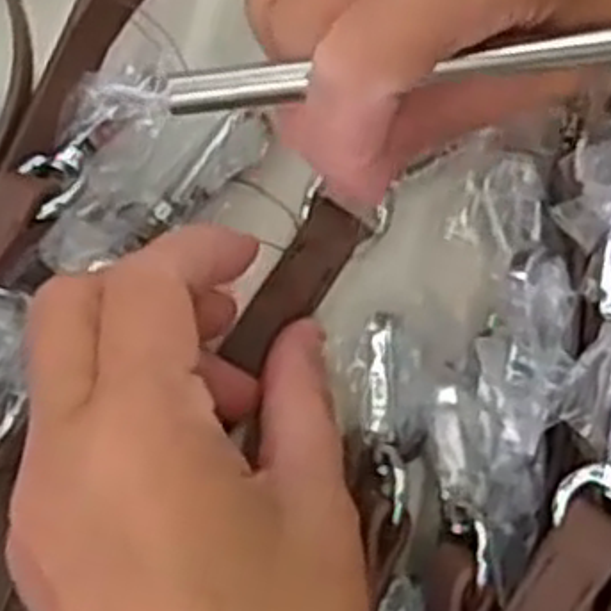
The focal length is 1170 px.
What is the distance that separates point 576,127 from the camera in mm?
304

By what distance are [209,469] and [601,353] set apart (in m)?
0.095

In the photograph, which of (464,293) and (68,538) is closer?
(68,538)

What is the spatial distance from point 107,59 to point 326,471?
0.411 feet

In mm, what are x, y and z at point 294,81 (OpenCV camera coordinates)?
(-2, -51, 265)

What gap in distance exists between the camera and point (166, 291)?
0.261 metres

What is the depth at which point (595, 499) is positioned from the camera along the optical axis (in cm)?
27.3

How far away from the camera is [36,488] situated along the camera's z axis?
9.61 inches

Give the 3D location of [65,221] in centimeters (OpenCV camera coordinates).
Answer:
(-6.0, -2.1, 29.7)

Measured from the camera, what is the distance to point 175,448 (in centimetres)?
24.5

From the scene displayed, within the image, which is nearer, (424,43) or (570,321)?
(424,43)

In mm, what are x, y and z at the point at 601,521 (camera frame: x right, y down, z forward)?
(68, 49, 272)

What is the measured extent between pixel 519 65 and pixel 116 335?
0.362 feet

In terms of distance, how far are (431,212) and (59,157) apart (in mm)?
99

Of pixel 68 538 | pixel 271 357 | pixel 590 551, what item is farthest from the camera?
pixel 271 357

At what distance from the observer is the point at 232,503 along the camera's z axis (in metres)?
0.249

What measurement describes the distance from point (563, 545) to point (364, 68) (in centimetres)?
11.8

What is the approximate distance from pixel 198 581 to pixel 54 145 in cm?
12.4

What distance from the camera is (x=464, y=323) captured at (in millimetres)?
309

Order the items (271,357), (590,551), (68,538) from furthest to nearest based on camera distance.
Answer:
(271,357)
(590,551)
(68,538)

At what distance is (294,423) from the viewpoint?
0.923ft

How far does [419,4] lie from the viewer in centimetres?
24.2

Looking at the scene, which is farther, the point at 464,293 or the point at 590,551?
the point at 464,293
